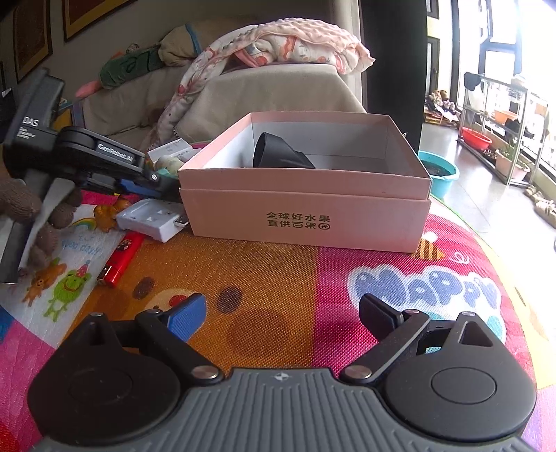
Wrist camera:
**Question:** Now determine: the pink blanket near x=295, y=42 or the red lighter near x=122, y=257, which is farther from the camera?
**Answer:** pink blanket

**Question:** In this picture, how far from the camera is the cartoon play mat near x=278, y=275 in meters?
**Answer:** 0.190

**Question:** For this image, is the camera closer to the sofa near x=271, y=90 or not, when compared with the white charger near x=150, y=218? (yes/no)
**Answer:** No.

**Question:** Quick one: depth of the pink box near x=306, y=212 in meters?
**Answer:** 0.190

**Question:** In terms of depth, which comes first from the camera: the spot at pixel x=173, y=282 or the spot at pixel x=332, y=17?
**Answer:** spot at pixel x=173, y=282

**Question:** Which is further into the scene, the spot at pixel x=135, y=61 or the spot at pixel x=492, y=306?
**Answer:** spot at pixel x=135, y=61

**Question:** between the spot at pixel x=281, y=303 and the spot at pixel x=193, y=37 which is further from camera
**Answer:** spot at pixel x=193, y=37

